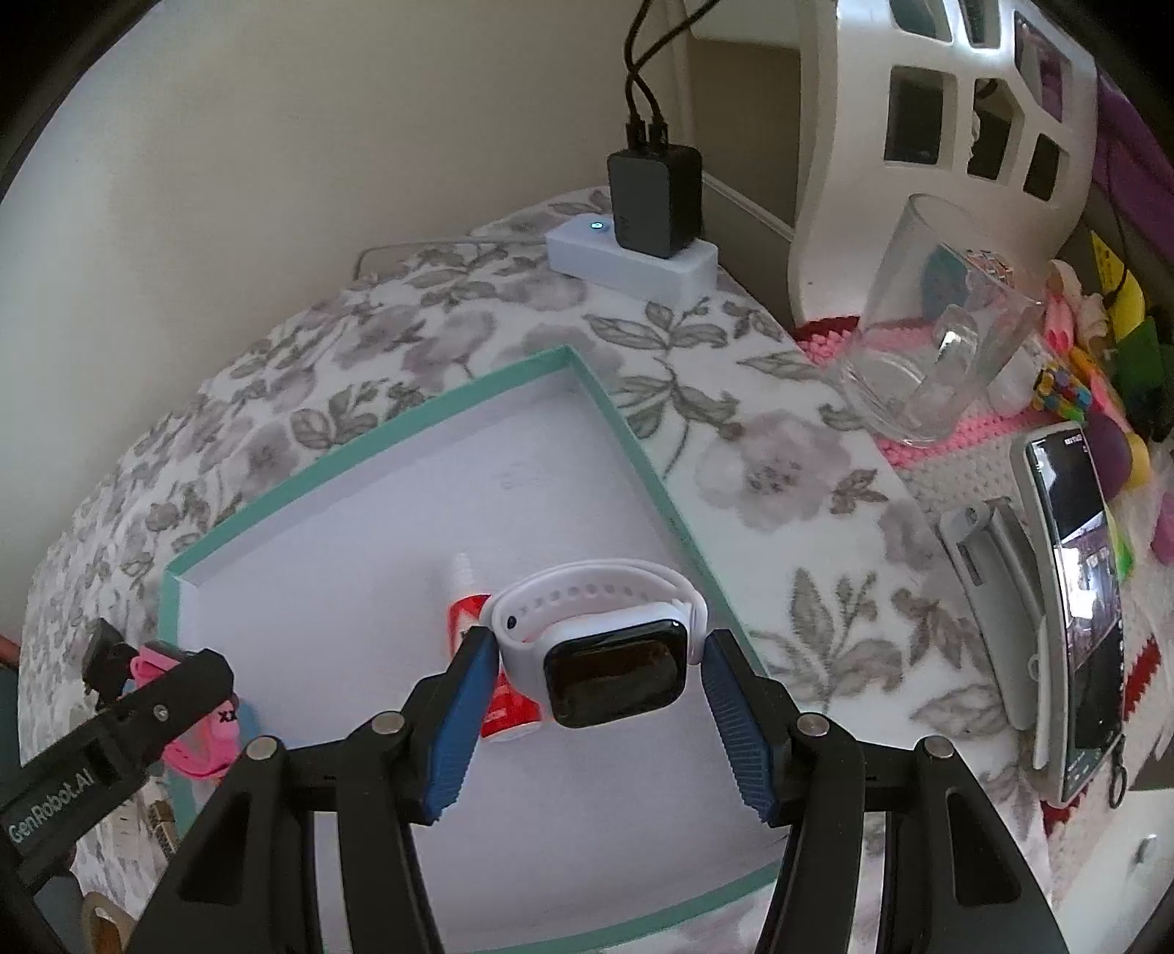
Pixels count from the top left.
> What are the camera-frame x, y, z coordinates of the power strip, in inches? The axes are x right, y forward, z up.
(-0.2, 10.0, 6.7)
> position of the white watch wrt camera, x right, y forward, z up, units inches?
(0.3, 3.9, -0.9)
